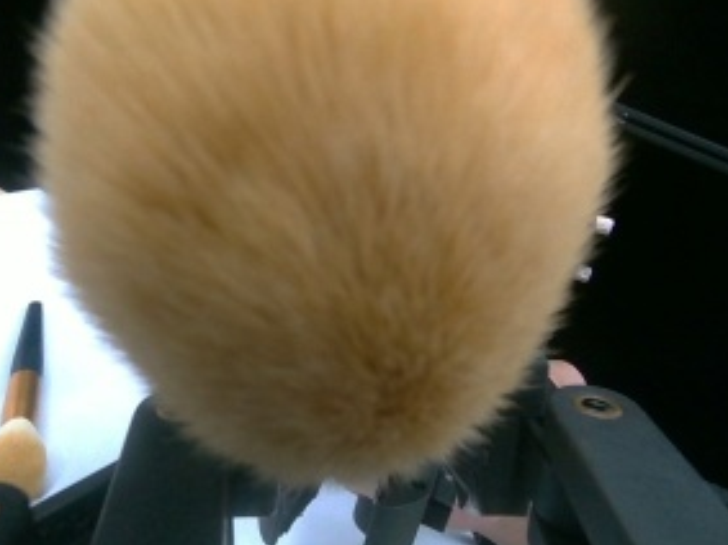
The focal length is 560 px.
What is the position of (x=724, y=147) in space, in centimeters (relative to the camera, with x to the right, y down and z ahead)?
(60.6, -21.1, 101.5)

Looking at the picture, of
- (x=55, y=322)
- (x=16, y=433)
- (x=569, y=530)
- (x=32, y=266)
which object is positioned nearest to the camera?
(x=569, y=530)

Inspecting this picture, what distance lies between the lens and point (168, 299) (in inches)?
2.01

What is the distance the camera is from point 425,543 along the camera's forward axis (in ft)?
1.10

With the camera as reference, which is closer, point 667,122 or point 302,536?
point 302,536

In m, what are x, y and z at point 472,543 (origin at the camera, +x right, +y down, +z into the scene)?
(0.067, 0.170, 0.354)

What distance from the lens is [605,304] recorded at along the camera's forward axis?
1.11 metres

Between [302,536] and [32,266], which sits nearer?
[302,536]

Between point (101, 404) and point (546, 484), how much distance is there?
30.3cm

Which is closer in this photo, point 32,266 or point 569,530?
point 569,530

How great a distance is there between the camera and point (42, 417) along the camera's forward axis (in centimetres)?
28.5

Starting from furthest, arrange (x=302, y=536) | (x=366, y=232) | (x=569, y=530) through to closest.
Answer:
(x=302, y=536) → (x=569, y=530) → (x=366, y=232)

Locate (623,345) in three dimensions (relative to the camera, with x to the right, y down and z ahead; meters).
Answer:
(0.497, 0.143, 1.132)

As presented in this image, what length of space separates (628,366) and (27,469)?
1130mm

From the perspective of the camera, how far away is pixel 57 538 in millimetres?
61

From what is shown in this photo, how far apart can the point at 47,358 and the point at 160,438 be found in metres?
0.32

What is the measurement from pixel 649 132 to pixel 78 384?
101.2cm

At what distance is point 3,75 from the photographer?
3.756 ft

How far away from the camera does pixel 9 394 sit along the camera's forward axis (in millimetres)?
270

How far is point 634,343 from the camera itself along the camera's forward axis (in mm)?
1126

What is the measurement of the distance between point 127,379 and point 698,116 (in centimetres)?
103.2

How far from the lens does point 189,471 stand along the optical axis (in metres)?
0.06

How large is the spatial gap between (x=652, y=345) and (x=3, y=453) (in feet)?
3.74
